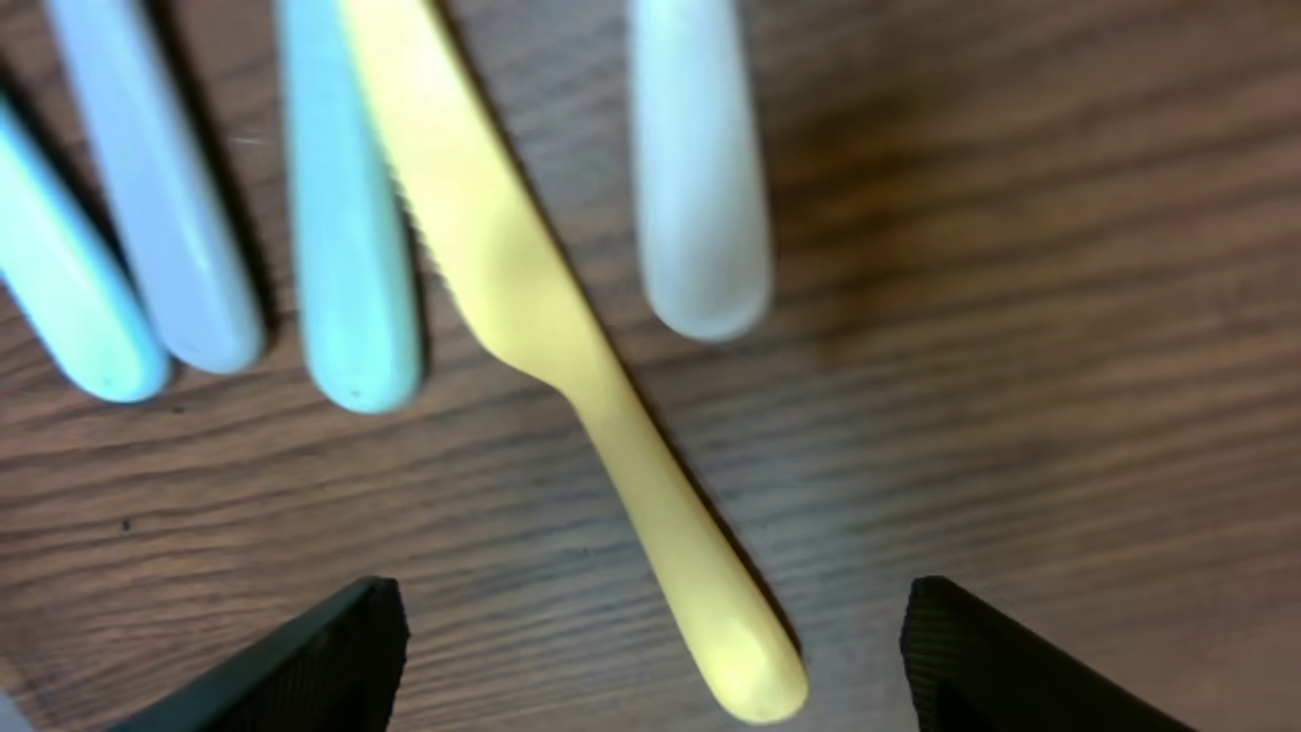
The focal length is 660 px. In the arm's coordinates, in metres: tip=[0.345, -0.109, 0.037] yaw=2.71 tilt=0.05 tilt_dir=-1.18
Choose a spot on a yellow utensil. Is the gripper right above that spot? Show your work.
Yellow utensil: at (513, 285)
Going straight down, the gripper lands at: (652, 455)
Offset right in the picture ≈ -0.026 m
Offset up in the picture ≈ 0.034 m
Picture right, in the arm's axes = (cos(yaw), sin(yaw)) = (cos(2.71), sin(2.71)) = (-0.908, 0.418)
Picture up, in the arm's axes = (-sin(yaw), cos(yaw)) = (-0.418, -0.908)
Move = offset right · picture right + offset up · picture up = -0.026 · (-0.908, 0.418) + 0.034 · (-0.418, -0.908) = (0.009, -0.042) m
Goal = tip + move = (0.345, -0.109) + (0.009, -0.042) = (0.354, -0.151) m
Length of the move = √(0.009² + (-0.042)²) = 0.043 m
Lined up (within 0.02 m)? 0.043 ≥ 0.02, so no
